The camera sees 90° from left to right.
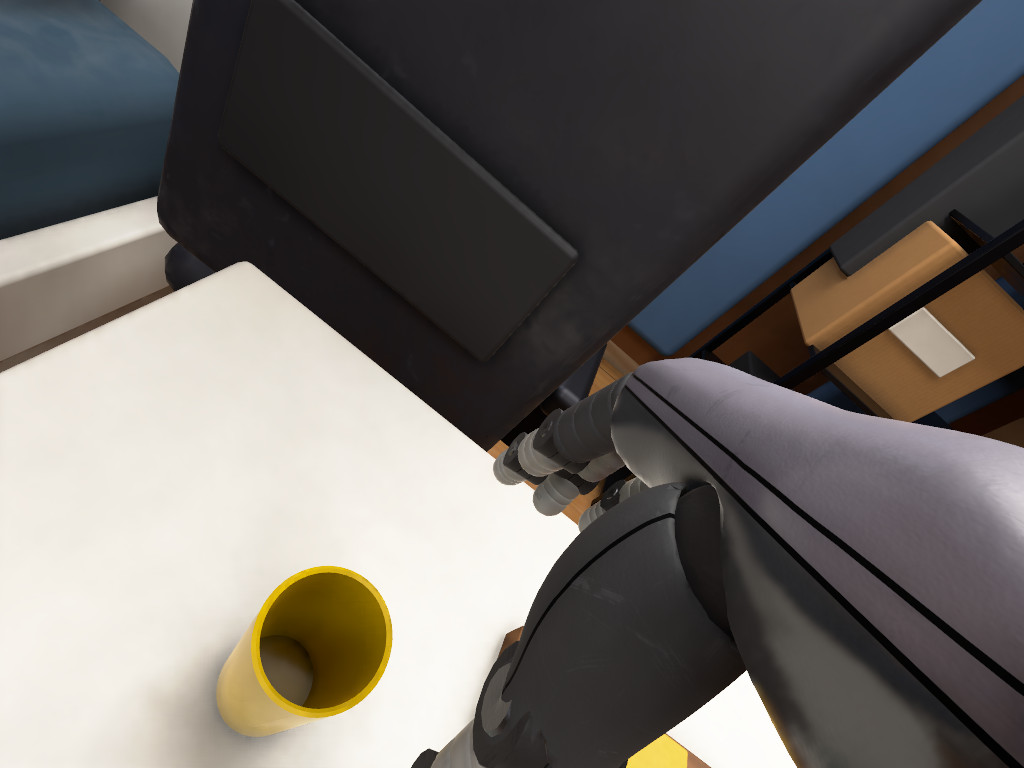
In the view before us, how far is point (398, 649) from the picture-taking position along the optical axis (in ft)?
1.01

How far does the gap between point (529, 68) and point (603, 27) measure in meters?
0.06

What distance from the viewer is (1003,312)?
110.8cm

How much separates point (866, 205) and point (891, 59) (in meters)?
1.73

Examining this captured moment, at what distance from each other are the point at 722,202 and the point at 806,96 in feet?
0.26

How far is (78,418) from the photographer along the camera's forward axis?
28.1 centimetres

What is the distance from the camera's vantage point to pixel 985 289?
3.597 ft

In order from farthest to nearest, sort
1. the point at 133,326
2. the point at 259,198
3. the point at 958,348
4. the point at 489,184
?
1. the point at 958,348
2. the point at 259,198
3. the point at 489,184
4. the point at 133,326

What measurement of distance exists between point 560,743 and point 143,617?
25.7 centimetres

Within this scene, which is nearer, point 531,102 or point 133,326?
point 133,326

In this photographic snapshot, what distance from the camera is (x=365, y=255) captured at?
0.48 meters

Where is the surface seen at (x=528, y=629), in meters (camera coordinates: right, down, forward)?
(0.003, 0.041, 0.086)

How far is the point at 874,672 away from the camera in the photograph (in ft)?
0.14

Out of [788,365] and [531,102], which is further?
[788,365]

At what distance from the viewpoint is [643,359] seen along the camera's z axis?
89.31 inches

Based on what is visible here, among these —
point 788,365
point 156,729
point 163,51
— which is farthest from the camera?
point 788,365

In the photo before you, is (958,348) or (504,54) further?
(958,348)

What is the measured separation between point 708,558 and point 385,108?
428 mm

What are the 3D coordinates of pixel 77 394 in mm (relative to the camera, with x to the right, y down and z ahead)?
(-243, 6, 287)

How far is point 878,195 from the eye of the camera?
1677mm

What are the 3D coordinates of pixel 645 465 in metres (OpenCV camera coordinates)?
(0.026, 0.016, 0.101)

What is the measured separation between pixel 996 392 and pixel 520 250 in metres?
2.08

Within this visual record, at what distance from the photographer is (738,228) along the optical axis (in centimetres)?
171.6
